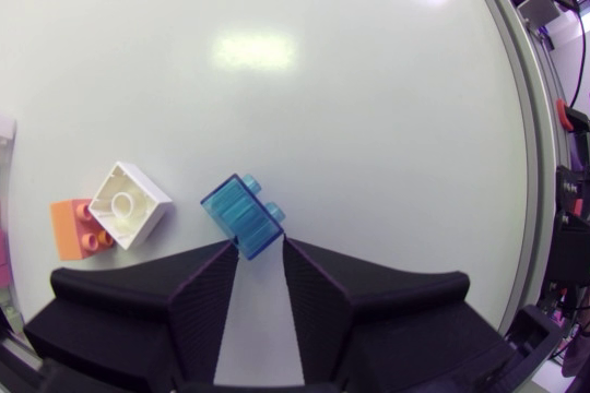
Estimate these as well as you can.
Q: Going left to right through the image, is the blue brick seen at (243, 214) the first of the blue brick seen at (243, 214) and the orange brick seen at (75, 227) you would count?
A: No
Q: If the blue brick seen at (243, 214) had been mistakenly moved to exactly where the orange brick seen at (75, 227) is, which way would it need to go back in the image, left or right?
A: Right
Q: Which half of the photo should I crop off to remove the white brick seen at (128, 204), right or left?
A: Left
